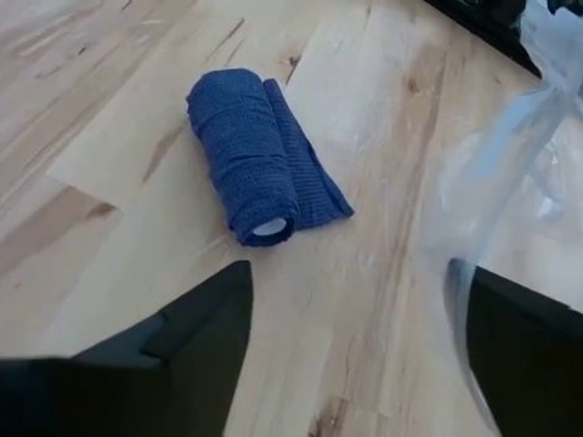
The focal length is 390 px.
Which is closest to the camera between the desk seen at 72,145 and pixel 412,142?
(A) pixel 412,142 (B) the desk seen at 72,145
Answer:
(B) the desk seen at 72,145
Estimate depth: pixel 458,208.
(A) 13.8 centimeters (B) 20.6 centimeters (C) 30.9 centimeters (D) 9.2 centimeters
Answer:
(C) 30.9 centimeters
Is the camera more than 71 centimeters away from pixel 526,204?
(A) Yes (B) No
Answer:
(B) No
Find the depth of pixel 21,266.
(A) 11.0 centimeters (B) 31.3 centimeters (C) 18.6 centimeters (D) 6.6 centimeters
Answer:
(C) 18.6 centimeters
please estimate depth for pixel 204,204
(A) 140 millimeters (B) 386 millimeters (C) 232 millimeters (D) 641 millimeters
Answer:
(C) 232 millimeters
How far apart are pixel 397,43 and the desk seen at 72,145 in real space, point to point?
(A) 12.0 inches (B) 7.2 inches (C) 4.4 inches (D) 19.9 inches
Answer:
(A) 12.0 inches
